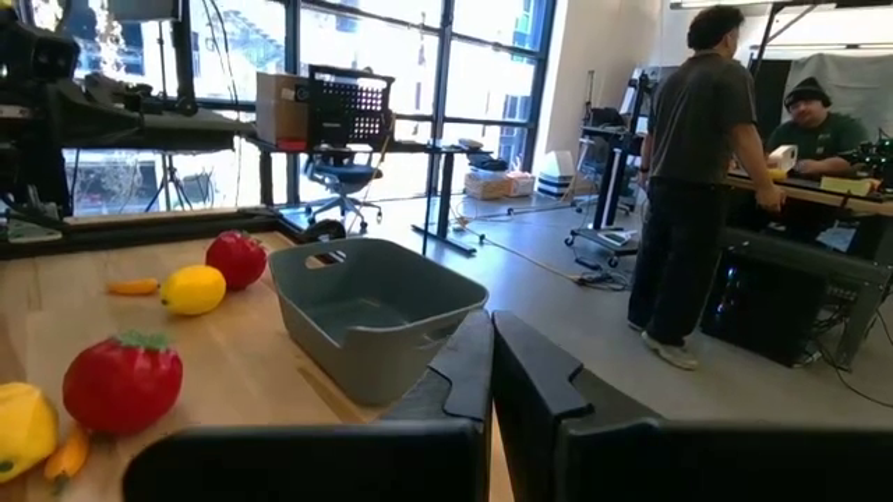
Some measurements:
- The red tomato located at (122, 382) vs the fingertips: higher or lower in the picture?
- In the picture, the red tomato located at (122, 382) appears lower than the fingertips.
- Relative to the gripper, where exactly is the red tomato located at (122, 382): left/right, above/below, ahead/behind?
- About 22.5 centimeters to the left, 12.5 centimeters down and 14.5 centimeters forward.
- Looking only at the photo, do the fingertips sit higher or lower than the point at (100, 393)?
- The fingertips are higher in the photo.
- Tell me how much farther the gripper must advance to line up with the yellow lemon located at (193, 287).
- Looks like 32.0 centimeters.
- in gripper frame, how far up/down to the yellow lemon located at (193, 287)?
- For the arm to point straight at the yellow lemon located at (193, 287), its up/down shift in the gripper's frame is 14.1 centimeters down.
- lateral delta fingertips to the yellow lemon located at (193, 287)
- Around 27.7 centimeters to the left.
